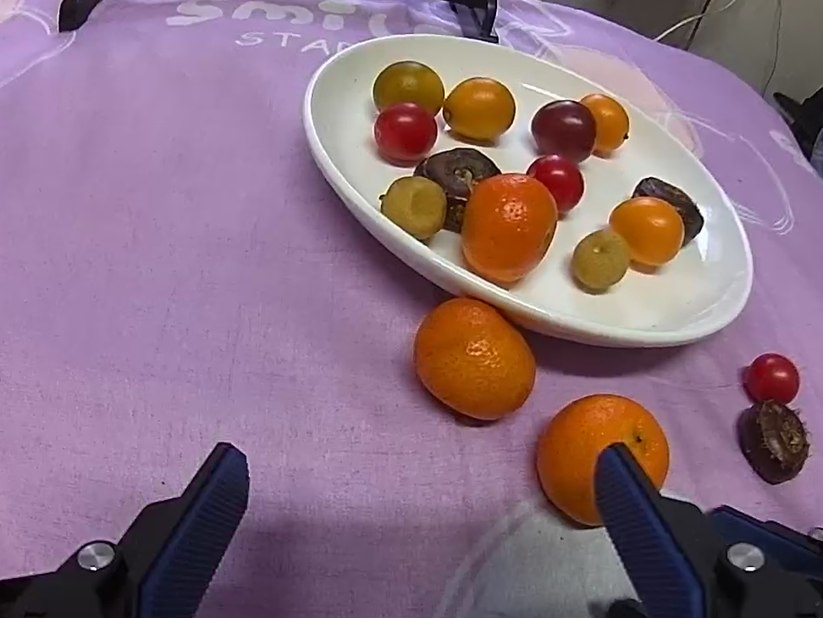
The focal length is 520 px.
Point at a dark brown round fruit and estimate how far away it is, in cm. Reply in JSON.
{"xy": [698, 218], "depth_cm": 26.3}
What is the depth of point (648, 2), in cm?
92.2
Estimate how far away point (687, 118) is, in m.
0.40
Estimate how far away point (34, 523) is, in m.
0.12
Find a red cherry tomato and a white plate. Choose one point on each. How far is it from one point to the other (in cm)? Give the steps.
Red cherry tomato: pixel (561, 176), depth ≈ 23.8 cm
White plate: pixel (693, 295), depth ≈ 24.4 cm
Offset across the image ≈ 9.3 cm
Depth offset = 24.4 - 23.8 = 0.6 cm
Total distance = sqrt(offset across the image^2 + depth offset^2) = sqrt(9.3^2 + 0.6^2) = 9.3 cm
